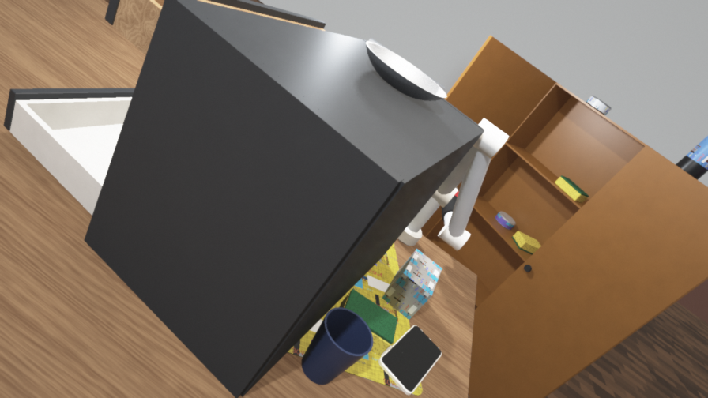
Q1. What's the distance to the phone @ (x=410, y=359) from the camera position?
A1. 700 mm

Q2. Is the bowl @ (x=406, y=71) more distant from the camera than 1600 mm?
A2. no

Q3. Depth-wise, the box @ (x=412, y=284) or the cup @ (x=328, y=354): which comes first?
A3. the cup

